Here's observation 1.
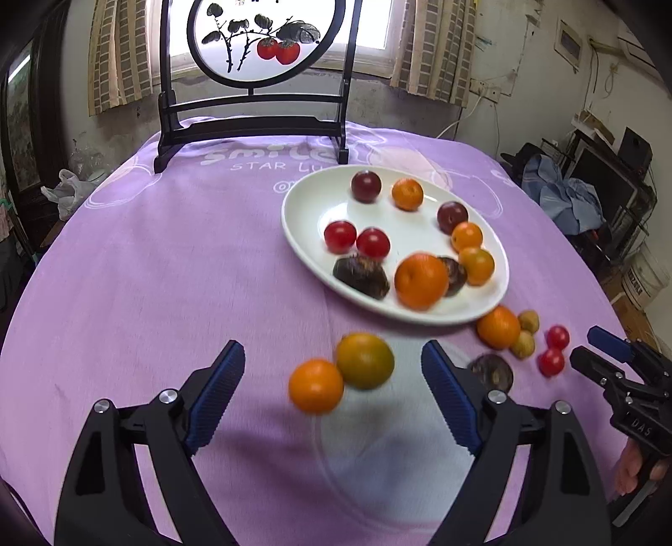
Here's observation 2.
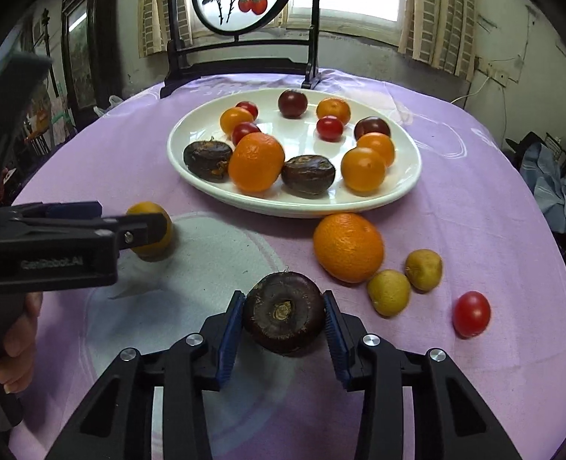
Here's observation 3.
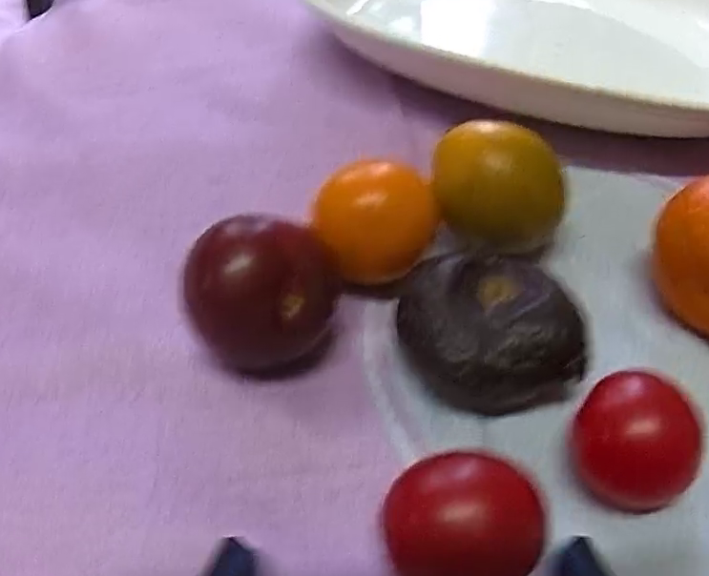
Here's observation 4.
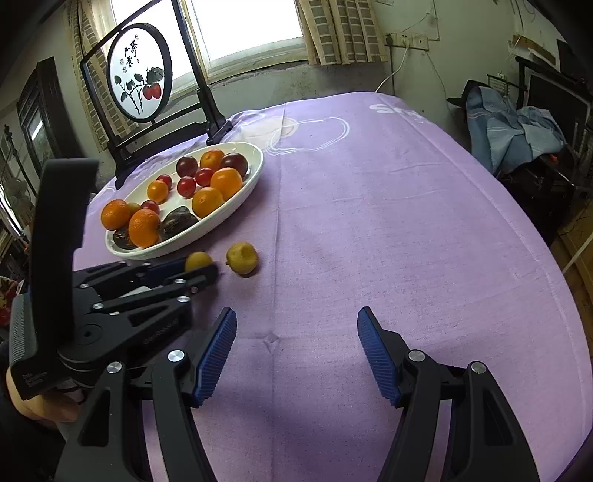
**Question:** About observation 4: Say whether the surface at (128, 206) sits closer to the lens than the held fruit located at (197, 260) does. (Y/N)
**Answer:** N

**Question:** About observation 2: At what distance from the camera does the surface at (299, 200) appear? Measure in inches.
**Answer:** 6.8

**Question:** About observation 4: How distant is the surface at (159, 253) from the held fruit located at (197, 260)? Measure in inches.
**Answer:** 2.3

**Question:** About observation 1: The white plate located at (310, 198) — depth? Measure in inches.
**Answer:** 11.3

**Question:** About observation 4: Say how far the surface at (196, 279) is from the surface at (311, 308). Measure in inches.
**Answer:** 3.4

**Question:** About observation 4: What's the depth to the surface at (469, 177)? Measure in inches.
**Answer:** 8.2

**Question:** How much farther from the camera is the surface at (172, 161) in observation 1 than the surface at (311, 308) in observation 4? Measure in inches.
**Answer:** 9.2

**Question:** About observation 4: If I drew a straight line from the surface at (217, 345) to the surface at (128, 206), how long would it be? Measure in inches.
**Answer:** 10.8

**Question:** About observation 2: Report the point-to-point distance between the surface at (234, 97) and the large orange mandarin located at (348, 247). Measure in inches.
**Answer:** 10.4

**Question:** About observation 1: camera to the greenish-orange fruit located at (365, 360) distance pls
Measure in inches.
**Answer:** 6.1

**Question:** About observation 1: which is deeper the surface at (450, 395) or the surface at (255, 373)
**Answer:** surface at (255, 373)

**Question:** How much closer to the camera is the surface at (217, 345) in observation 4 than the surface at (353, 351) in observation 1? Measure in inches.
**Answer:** 2.9

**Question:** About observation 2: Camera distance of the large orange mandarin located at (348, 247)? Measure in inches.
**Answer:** 4.7

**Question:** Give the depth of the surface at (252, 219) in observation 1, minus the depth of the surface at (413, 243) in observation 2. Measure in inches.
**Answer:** 4.9

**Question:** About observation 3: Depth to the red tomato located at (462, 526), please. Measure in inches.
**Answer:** 3.7

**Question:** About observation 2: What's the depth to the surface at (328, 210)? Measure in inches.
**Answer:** 5.2

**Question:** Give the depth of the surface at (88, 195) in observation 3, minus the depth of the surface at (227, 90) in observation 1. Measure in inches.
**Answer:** -22.8

